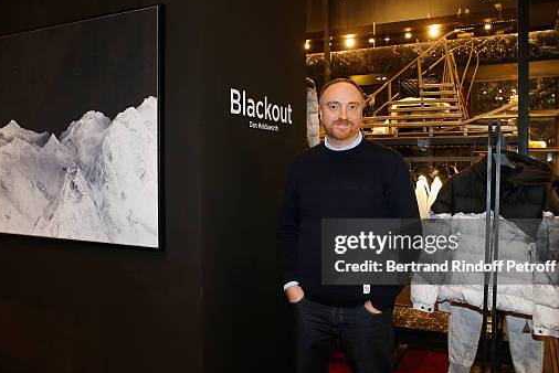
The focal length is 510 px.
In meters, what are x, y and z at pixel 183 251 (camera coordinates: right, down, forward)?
(-0.40, 0.27, 2.11)

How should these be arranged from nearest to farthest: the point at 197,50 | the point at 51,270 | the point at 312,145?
the point at 197,50 < the point at 51,270 < the point at 312,145

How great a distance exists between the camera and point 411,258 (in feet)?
7.53

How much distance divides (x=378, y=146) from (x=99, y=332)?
5.12ft

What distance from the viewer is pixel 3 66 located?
2630mm

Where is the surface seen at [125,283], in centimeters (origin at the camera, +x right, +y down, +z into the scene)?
(-70, 44, 228)

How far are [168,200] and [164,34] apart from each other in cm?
70

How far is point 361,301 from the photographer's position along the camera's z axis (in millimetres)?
2201

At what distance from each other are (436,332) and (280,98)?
2.26 meters

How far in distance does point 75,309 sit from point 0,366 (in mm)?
700

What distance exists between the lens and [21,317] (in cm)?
264

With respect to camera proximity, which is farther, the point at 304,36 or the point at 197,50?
the point at 304,36

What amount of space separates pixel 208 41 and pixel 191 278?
0.99m

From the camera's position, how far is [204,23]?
6.77 ft

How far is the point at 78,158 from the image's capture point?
2.34m

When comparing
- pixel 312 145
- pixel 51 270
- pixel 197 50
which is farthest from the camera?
pixel 312 145

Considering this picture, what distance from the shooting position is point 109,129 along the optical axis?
7.32ft

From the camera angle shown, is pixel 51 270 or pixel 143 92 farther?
pixel 51 270

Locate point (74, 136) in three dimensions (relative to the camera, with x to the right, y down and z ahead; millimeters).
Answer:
(-967, -237, 2352)

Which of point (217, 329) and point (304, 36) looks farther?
point (304, 36)

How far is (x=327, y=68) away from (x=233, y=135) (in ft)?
6.82

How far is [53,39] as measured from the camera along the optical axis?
2427 mm

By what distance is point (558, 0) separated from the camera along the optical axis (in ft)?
13.9
